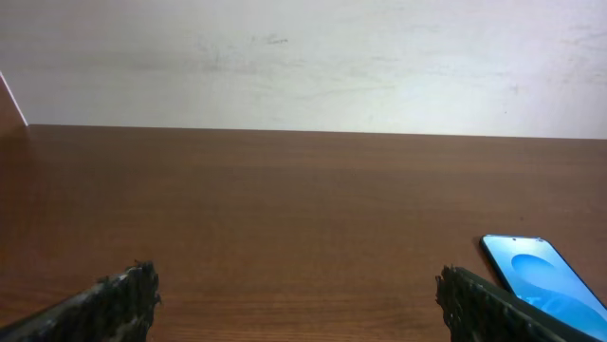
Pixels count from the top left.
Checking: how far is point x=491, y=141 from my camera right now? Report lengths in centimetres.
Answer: 61.2
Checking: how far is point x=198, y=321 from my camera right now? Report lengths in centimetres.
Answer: 26.6
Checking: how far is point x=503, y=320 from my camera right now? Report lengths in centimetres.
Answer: 7.1
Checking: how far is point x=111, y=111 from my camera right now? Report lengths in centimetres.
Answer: 61.4
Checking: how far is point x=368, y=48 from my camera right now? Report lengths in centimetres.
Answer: 55.2
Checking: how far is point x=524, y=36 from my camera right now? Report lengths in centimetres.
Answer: 53.7
